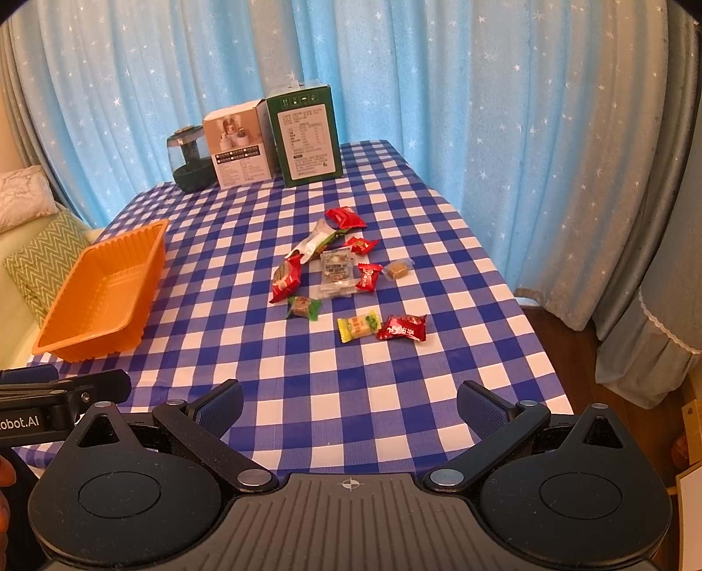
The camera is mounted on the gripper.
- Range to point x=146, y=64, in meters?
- 0.728 m
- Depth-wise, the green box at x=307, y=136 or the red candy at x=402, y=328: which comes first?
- the red candy
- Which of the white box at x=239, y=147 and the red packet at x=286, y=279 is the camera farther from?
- the white box
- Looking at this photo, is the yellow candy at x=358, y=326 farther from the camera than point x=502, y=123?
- no
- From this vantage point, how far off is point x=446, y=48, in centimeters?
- 65.4 cm
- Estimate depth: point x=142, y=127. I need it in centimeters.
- 91.9 cm
